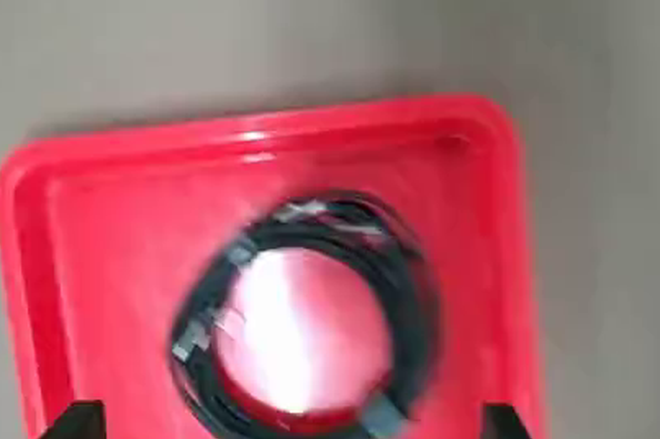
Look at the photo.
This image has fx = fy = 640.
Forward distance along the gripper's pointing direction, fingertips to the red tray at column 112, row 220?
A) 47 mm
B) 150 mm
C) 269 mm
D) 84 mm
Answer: C)
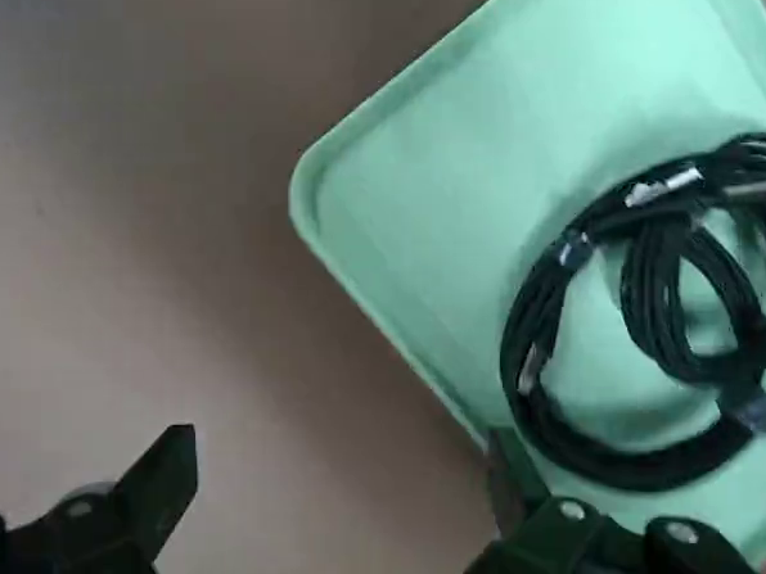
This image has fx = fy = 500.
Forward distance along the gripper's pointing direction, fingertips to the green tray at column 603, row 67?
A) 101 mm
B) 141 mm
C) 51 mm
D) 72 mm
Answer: B)
